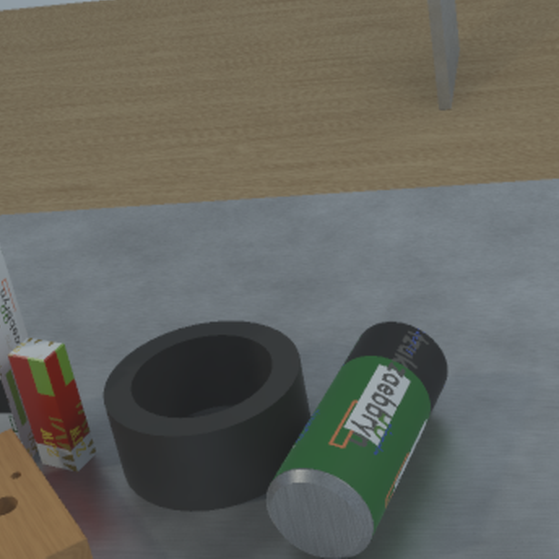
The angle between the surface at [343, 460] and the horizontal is 25°.
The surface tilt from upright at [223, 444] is 0°.
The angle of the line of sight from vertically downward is 61°.
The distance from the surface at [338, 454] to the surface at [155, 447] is 10.1 cm.
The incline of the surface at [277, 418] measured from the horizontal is 90°.
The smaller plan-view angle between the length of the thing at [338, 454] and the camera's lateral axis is 67°.
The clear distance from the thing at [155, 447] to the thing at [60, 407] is 1.7 cm.
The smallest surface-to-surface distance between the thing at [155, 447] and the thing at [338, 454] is 1.1 cm.
